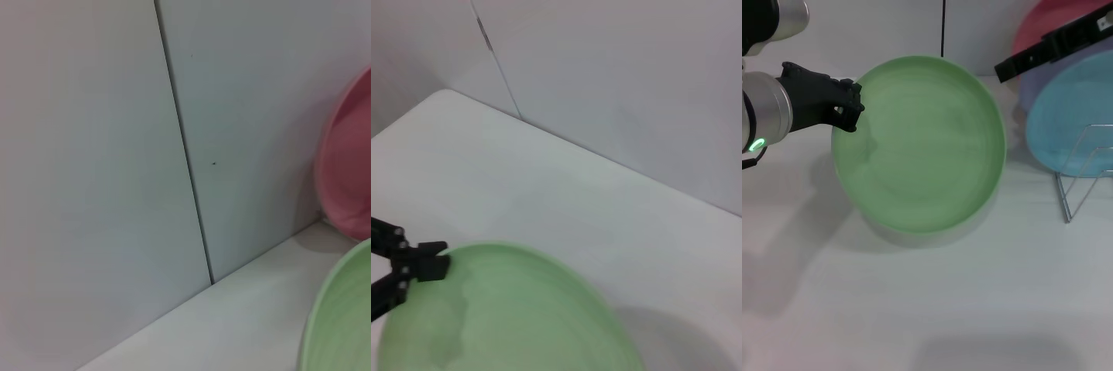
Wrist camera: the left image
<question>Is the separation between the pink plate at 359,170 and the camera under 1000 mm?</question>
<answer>yes</answer>
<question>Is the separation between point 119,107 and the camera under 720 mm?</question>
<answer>yes</answer>
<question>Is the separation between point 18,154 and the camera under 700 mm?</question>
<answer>yes</answer>
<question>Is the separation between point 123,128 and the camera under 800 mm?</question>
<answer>yes</answer>
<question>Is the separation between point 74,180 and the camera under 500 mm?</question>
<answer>yes</answer>
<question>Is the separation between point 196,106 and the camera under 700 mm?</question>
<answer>yes</answer>
